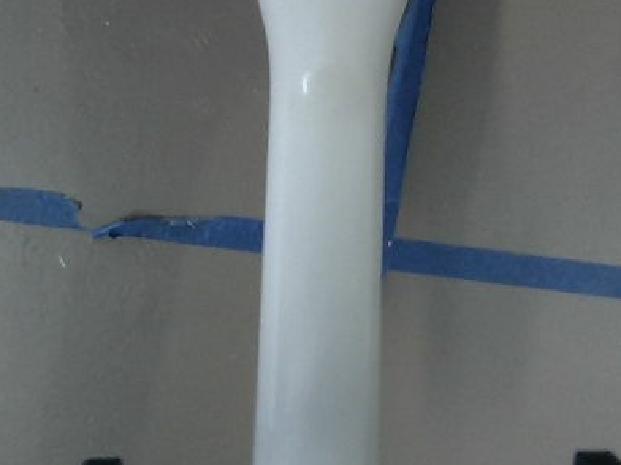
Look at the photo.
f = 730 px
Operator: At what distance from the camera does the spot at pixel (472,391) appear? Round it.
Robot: approx. 22 cm
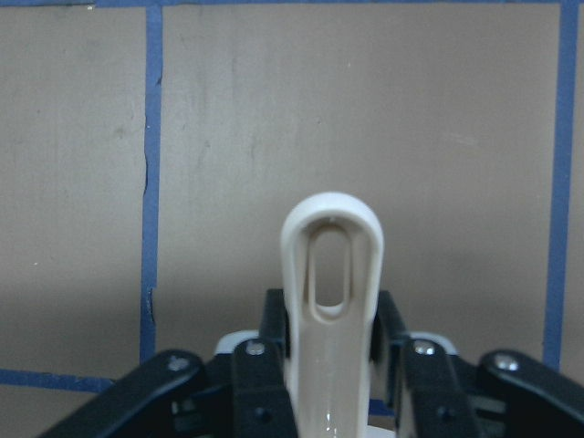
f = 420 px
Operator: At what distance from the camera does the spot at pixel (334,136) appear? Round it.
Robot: approx. 25 cm
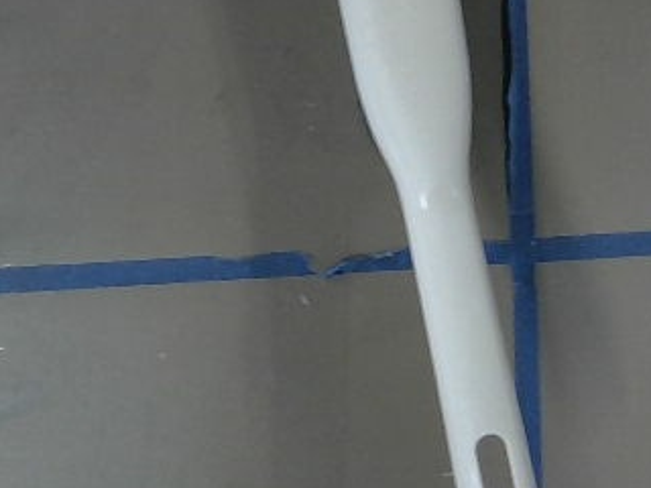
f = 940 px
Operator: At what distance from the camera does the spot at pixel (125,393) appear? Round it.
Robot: approx. 38 cm
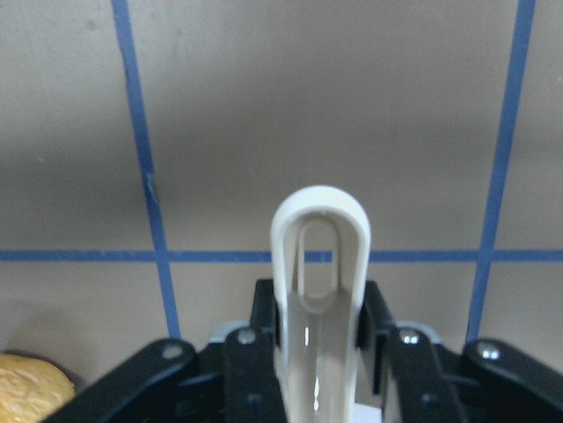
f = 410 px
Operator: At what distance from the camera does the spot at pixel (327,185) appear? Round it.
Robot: approx. 29 cm
